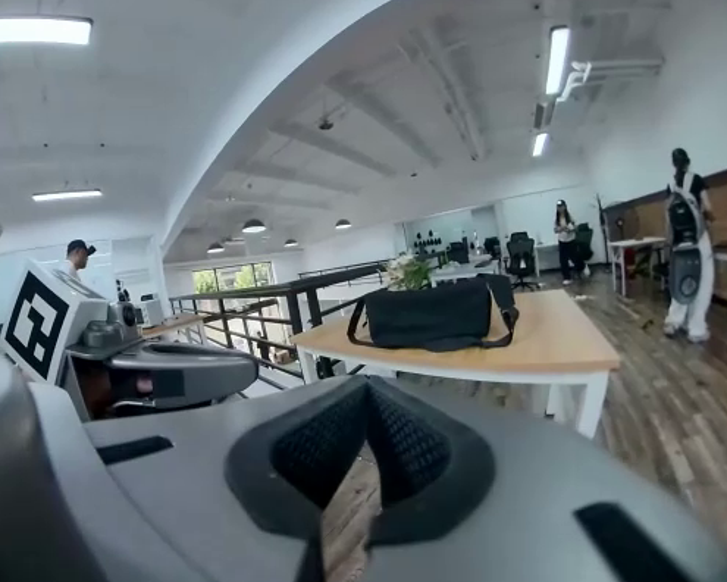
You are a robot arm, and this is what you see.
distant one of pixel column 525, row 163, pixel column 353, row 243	pixel column 353, row 243
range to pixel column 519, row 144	13.4 feet
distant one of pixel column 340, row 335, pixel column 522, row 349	pixel column 340, row 335
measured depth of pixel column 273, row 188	17.0 feet
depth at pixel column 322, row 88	7.9 feet
